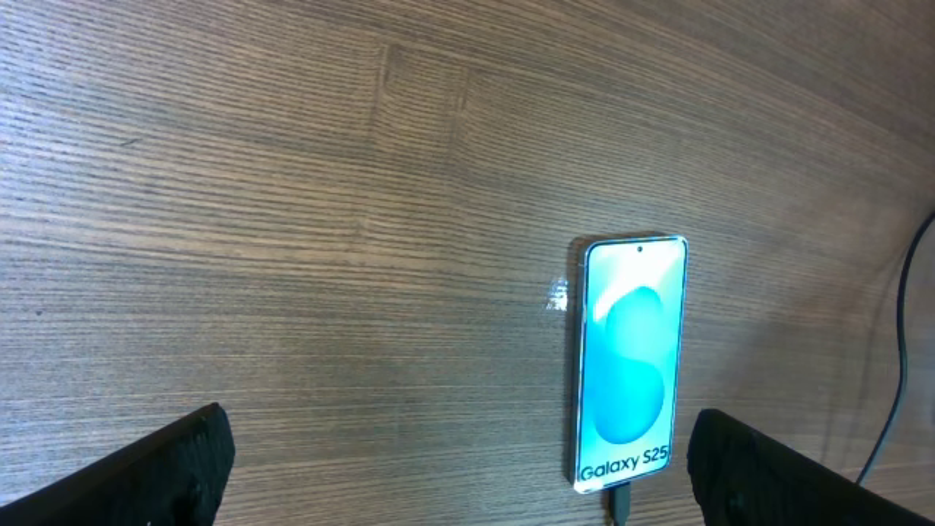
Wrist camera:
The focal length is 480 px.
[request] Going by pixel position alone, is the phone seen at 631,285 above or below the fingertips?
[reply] above
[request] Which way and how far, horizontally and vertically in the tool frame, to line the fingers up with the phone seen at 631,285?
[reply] right by 3.5 in and down by 2.0 in
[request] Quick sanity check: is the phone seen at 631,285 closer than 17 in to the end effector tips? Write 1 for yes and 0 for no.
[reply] 1
